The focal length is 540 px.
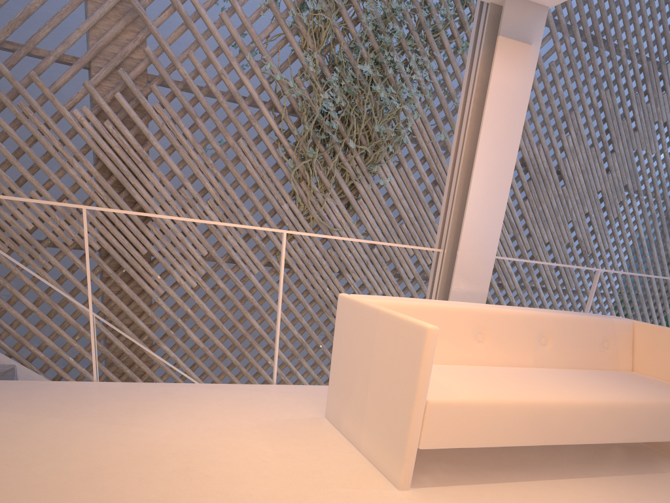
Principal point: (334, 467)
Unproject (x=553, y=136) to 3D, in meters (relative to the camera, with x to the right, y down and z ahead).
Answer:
(1.45, -2.20, 3.57)

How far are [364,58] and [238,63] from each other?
0.71 metres

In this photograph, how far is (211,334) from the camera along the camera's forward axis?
122 inches

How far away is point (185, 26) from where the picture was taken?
252cm

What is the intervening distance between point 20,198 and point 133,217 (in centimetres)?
140

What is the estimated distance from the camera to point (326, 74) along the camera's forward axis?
2.82 metres

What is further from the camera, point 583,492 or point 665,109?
point 665,109

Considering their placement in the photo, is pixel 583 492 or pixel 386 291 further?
pixel 386 291

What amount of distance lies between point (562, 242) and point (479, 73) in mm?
2656

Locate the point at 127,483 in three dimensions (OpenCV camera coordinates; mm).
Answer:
(-404, 29, 1051)

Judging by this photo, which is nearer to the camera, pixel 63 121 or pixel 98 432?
pixel 98 432

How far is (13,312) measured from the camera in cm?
262

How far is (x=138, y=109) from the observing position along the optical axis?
2.60 meters

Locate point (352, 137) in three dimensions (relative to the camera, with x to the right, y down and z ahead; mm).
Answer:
(100, -1837, 2991)

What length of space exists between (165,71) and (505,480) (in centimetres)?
254

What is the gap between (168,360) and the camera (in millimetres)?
4498

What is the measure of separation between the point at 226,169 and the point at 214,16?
175cm

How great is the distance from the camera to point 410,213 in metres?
3.34

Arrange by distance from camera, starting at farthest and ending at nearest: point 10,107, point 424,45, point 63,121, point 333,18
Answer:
1. point 63,121
2. point 424,45
3. point 333,18
4. point 10,107

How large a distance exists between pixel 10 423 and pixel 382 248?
8.71ft

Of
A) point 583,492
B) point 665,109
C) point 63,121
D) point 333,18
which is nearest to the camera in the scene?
point 583,492

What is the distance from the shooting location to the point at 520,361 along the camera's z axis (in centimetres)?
154

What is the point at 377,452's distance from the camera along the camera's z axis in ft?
4.10
